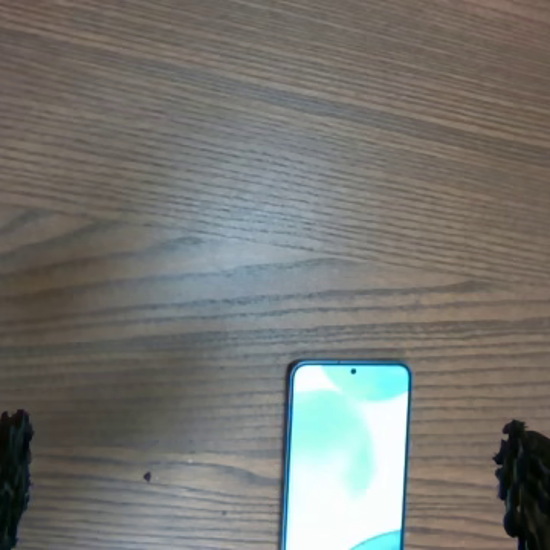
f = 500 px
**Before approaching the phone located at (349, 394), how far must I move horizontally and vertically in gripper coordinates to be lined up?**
right by 5 centimeters, down by 12 centimeters

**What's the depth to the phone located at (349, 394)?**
~29 centimeters

